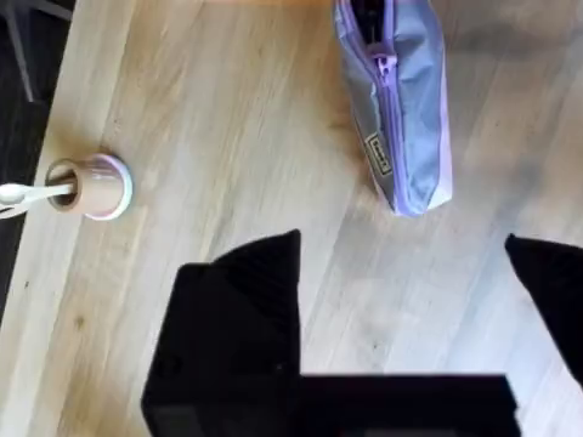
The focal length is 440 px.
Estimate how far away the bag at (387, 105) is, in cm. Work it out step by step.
Real span ≈ 8.0 cm
Endpoints: (352, 112), (444, 94)
Apparent span = √((444 - 352)² + (112 - 94)²) = 94 px
Distance = focal length · real span / apparent span = 440 · 8.0 / 94 = 37.4 cm
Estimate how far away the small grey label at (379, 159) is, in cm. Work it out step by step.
Real span ≈ 3.7 cm
Endpoints: (369, 136), (386, 175)
Apparent span = √((386 - 369)² + (175 - 136)²) = 43 px
Distance = focal length · real span / apparent span = 440 · 3.7 / 43 = 37.9 cm
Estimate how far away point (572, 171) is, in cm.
40.1
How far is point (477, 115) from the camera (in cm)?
42.4
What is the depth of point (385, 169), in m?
0.382
